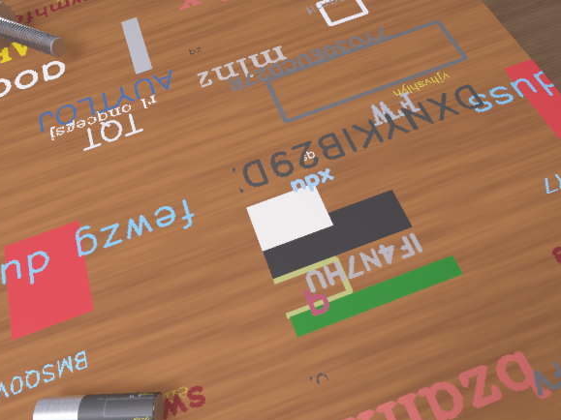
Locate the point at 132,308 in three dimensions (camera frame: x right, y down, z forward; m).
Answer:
(-0.090, 0.060, 0.310)

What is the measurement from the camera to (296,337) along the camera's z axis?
29.0 cm

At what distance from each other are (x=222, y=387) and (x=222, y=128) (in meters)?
0.181

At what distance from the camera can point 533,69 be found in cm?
36.3

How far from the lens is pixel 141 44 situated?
0.422 m

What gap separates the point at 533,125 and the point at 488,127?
29 millimetres

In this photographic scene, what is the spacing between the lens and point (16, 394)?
0.292 metres

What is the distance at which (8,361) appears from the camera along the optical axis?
11.91 inches

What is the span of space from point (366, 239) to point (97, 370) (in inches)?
6.93

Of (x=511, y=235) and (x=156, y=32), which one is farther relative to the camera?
(x=156, y=32)

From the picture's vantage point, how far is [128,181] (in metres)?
0.356

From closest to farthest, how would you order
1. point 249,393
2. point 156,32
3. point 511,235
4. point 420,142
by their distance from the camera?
point 249,393
point 511,235
point 420,142
point 156,32

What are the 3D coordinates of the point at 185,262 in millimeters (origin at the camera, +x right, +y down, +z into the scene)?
(-60, 33, 321)

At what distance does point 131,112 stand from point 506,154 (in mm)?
267

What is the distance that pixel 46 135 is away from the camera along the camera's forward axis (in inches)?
15.19

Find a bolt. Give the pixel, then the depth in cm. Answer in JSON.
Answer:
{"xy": [3, 28], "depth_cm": 41.4}

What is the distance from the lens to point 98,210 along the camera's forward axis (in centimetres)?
34.7

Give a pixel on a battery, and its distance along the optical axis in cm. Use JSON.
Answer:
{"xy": [99, 412], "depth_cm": 26.4}

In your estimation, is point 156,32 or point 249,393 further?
point 156,32
